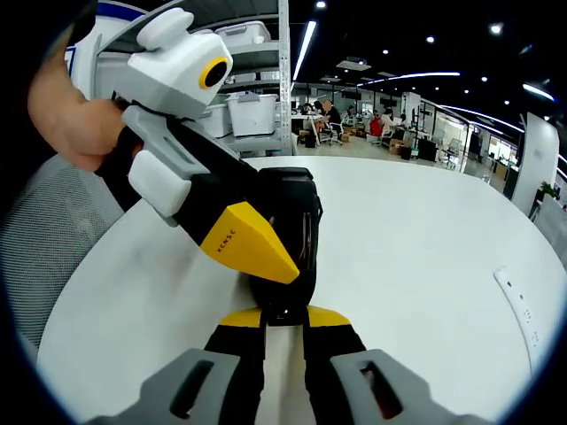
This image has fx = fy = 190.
Measured from the camera, the case at (288, 222) is 106 millimetres away.
The distance between the lens and the spot at pixel (313, 322) is 83 millimetres.
Given the spot at pixel (306, 263) and the spot at pixel (369, 193), the farther one from the lens is the spot at pixel (369, 193).
The distance from the camera to the spot at pixel (126, 213) comes out to 258 millimetres.
